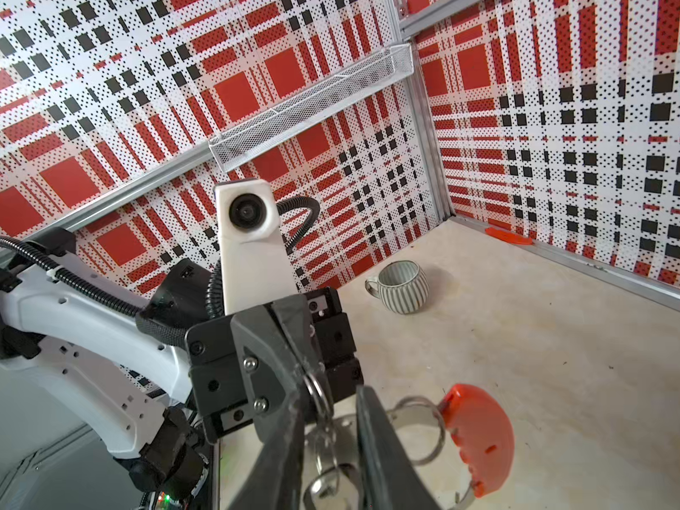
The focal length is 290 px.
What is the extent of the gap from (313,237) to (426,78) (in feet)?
1.486

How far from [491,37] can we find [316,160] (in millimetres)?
400

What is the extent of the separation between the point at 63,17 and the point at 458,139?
2.629ft

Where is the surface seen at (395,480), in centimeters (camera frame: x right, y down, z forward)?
(1.1, 4.4, 6.1)

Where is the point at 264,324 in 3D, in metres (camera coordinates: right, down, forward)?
(-0.039, 0.033, 0.145)

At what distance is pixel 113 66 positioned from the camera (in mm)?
501

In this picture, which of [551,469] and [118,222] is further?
[118,222]

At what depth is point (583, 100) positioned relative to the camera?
17.39 inches

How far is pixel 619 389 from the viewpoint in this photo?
371mm

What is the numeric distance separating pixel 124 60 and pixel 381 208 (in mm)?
634

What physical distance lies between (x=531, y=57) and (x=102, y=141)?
77.9 centimetres

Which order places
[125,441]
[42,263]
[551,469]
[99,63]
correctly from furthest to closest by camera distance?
[99,63] → [125,441] → [551,469] → [42,263]

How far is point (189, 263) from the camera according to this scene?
0.797ft

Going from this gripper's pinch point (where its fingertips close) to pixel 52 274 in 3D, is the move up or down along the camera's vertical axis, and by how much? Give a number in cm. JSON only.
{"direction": "up", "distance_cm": 3.2}

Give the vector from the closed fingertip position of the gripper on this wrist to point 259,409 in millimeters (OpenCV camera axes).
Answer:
(-39, 29, 57)

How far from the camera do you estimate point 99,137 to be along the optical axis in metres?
0.528

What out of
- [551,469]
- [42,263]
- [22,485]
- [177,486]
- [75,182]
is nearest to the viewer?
[42,263]

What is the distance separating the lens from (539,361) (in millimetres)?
431

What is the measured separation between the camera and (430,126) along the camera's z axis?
29.37 inches

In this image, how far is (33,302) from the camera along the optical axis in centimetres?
24.5

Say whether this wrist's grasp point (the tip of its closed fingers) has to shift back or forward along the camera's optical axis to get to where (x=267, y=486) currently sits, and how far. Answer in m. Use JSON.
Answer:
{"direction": "back", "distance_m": 0.037}

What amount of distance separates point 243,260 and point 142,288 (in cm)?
63.0

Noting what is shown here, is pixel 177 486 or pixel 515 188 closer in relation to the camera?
pixel 177 486

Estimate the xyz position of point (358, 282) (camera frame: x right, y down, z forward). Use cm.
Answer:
(4.6, 6.7, 75.0)

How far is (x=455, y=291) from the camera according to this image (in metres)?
0.597

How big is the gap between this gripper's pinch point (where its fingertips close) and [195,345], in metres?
0.099

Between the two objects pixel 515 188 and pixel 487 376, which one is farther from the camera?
pixel 515 188
